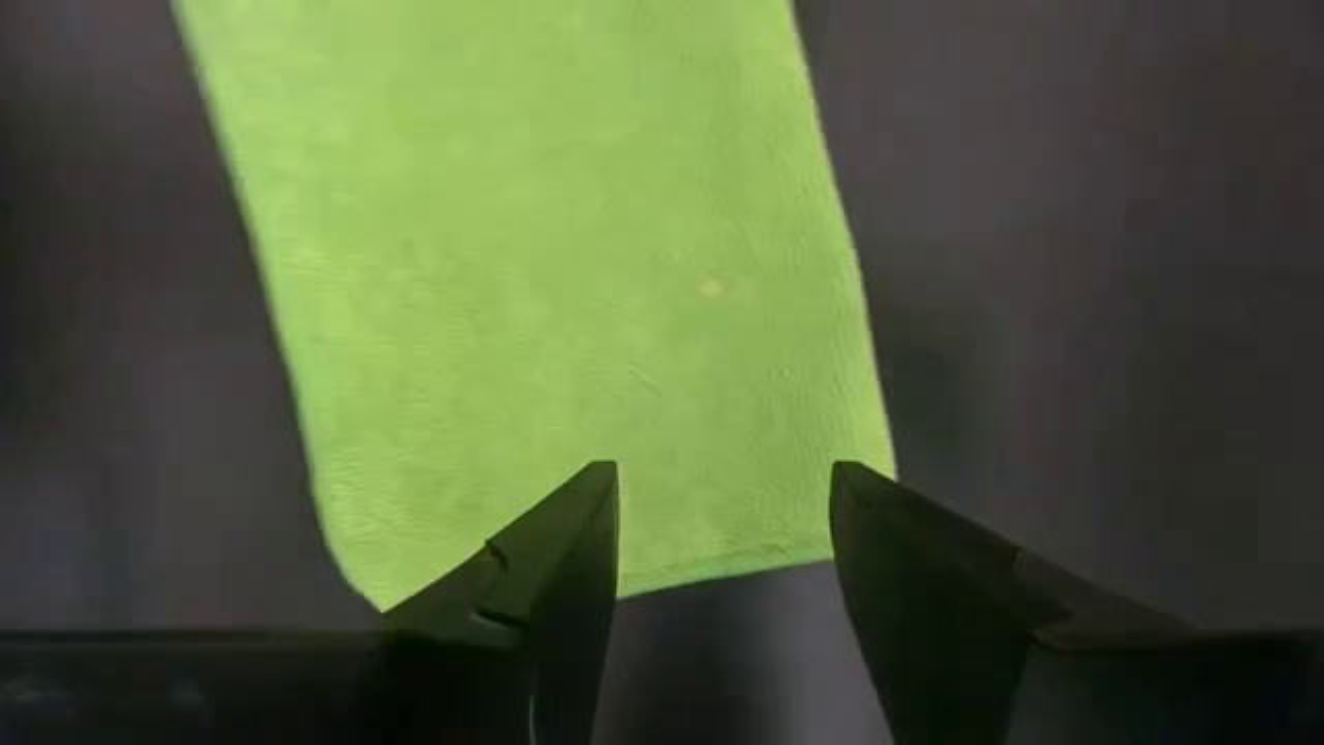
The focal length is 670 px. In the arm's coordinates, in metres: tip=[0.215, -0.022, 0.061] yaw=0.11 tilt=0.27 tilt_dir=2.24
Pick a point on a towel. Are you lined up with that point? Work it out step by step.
Towel: pixel (530, 172)
Going straight down, the gripper lands at: (743, 415)
Error right in the picture ≈ -0.056 m
Error up in the picture ≈ 0.061 m
Picture right, in the arm's axes = (cos(yaw), sin(yaw)) = (cos(0.11), sin(0.11)) = (0.994, 0.110)
Picture up, in the arm's axes = (-sin(yaw), cos(yaw)) = (-0.110, 0.994)
Move = error right · picture right + error up · picture up = -0.056 · (0.994, 0.110) + 0.061 · (-0.110, 0.994) = (-0.062, 0.054) m
Goal = tip + move = (0.215, -0.022) + (-0.062, 0.054) = (0.153, 0.032) m
Distance to move = √((-0.062)² + 0.054²) = 0.082 m
Lined up (within 0.02 m)? 0.082 ≥ 0.02, so no
